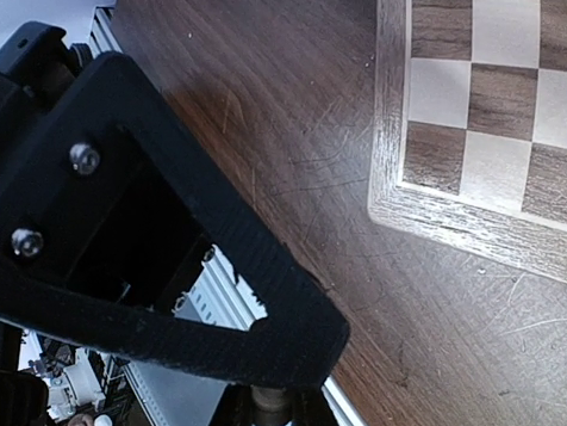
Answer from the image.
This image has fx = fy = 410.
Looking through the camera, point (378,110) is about 19.4 centimetres away.
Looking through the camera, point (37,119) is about 7.7 centimetres away.
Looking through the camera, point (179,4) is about 34.5 centimetres away.
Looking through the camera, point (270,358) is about 7.2 centimetres away.
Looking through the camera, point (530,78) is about 13.6 centimetres away.
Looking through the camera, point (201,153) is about 8.0 centimetres away.
